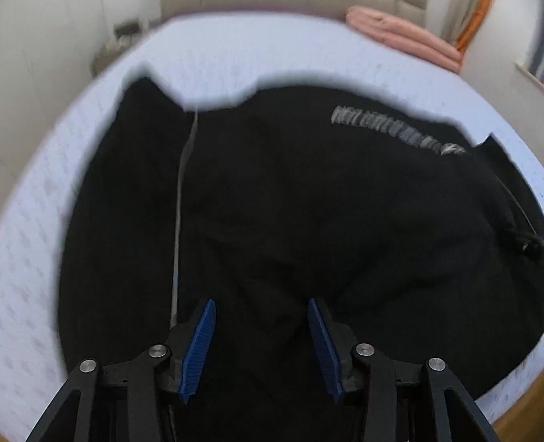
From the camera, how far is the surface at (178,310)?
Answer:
Somewhere near 0.114 m.
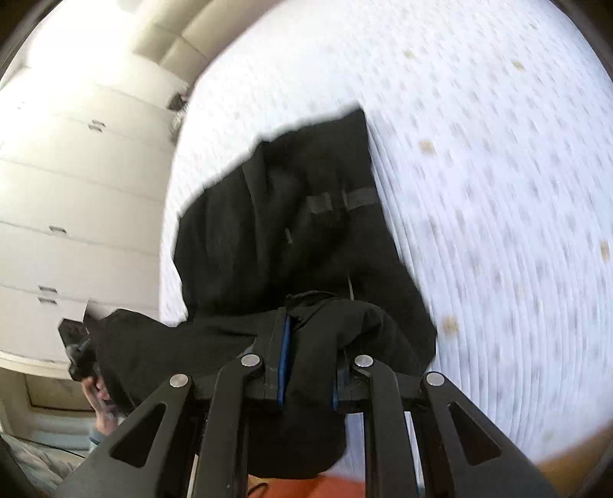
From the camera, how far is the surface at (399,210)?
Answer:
Somewhere near 0.285 m.
